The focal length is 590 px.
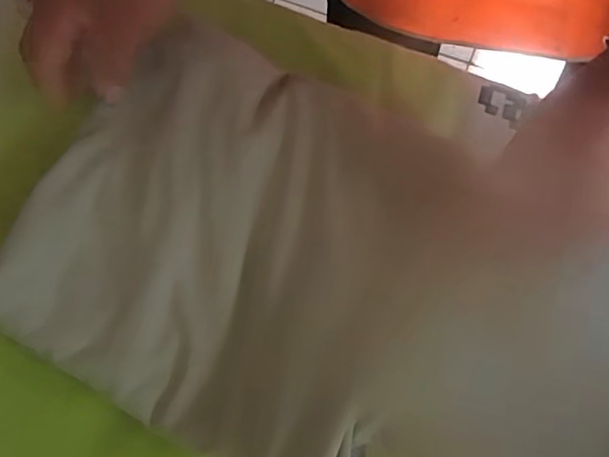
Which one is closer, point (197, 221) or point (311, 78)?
point (197, 221)

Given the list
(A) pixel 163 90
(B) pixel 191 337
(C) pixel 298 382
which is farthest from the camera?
(A) pixel 163 90

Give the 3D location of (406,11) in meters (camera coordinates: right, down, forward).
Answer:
(0.102, -0.217, 0.566)

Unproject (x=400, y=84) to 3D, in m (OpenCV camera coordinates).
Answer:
(0.076, -0.114, 0.453)

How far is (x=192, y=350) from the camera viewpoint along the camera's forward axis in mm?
366

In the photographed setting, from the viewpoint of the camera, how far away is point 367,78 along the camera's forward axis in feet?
1.489

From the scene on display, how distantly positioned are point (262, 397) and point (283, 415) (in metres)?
0.018

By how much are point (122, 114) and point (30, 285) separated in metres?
0.125

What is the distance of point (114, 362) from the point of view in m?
0.370

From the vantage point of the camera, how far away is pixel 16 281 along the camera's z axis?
14.89 inches

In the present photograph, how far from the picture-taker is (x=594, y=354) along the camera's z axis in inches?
15.38

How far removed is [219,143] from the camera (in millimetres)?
391

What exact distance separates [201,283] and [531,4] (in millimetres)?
390

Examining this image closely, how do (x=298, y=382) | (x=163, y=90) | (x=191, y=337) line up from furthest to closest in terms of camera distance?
(x=163, y=90) → (x=191, y=337) → (x=298, y=382)

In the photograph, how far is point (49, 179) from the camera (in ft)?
1.310

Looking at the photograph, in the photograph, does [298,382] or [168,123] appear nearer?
[298,382]

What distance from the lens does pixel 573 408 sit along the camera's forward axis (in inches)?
15.03

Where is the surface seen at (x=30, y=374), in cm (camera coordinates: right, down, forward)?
(-17.0, 8.9, 39.8)

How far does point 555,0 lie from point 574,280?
26.2 centimetres

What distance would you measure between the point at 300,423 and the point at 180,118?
0.210 m

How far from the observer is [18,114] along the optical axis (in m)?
0.461

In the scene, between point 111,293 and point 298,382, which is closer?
point 298,382

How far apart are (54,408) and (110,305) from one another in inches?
2.93
